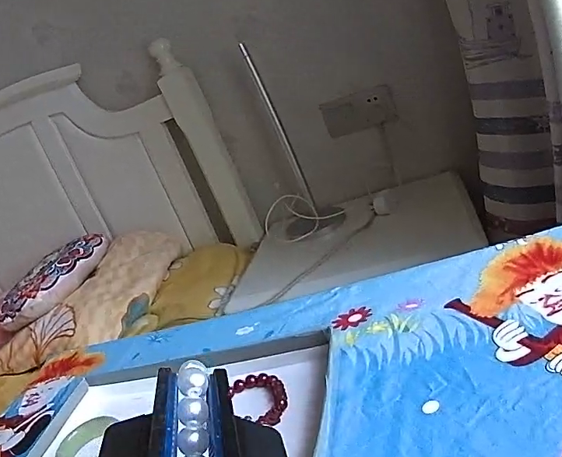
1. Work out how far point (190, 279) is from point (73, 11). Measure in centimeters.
82.4 centimeters.
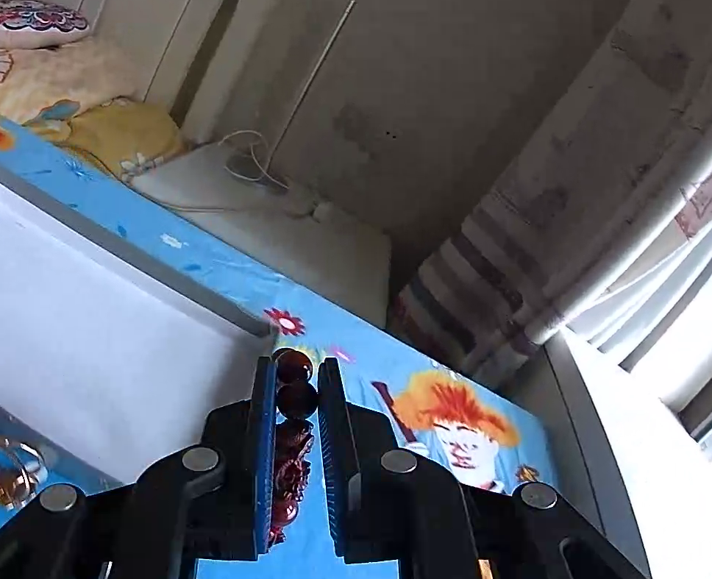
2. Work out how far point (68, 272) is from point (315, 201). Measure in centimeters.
82.0 centimeters.
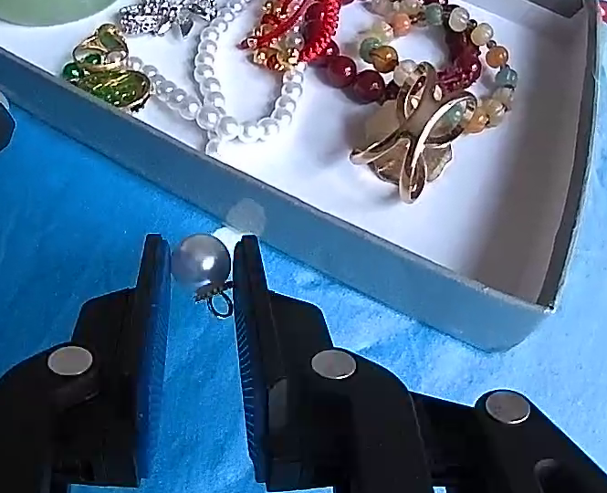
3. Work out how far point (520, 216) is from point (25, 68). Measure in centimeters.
17.3 centimeters.
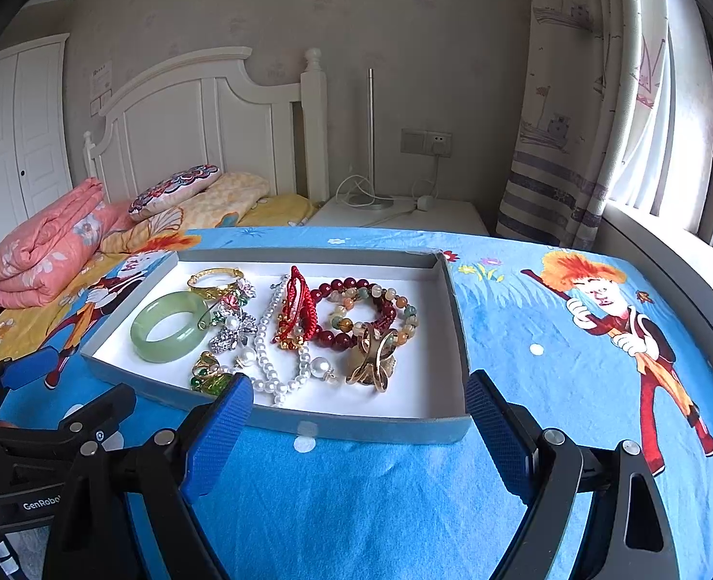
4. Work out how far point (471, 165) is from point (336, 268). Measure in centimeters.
88.6 centimeters.
